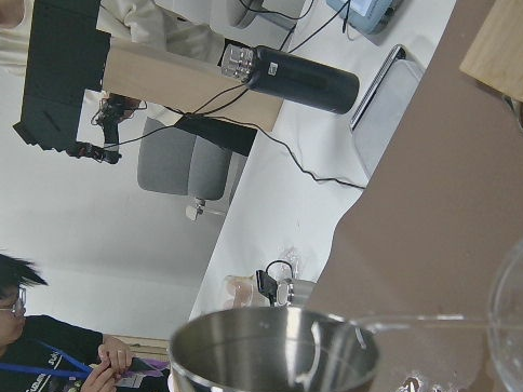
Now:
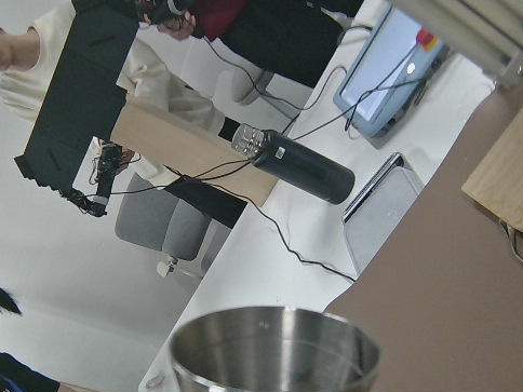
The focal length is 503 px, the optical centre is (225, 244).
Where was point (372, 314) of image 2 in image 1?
[384, 222]
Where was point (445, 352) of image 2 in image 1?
[460, 249]
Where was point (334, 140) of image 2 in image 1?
[333, 45]
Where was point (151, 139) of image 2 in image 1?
[145, 81]
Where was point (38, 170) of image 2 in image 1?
[38, 134]
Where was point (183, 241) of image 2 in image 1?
[207, 180]
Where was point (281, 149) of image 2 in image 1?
[273, 65]
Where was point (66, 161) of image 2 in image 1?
[63, 120]
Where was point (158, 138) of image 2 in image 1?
[151, 79]
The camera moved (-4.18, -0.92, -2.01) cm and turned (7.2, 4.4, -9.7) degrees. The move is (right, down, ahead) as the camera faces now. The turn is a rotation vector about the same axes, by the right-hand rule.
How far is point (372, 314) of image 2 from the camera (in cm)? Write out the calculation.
In image 1: (384, 222)
Lens distortion: small
Without the rotation = (384, 222) rotated by (-7.2, -4.4, 9.7) degrees = (339, 308)
Parallax in x = 339 - 372 = -33 px
Pixels from centre = 339 - 225 = 114 px
Depth = (focal length * move right - pixels from centre * move ahead) / parallax = (503 * (-4.18) - 114 * (-2.01)) / (-33) = (-2102.54 - (-229.14)) / (-33) = -1873.4 / (-33) = 56.8 cm
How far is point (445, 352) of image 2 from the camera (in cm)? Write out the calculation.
In image 1: (460, 249)
Lens distortion: small
Without the rotation = (460, 249) rotated by (-7.2, -4.4, 9.7) degrees = (408, 347)
Parallax in x = 408 - 445 = -37 px
Pixels from centre = 408 - 225 = 183 px
Depth = (focal length * move right - pixels from centre * move ahead) / parallax = (503 * (-4.18) - 183 * (-2.01)) / (-37) = (-2102.54 - (-367.83)) / (-37) = -1734.71 / (-37) = 46.9 cm
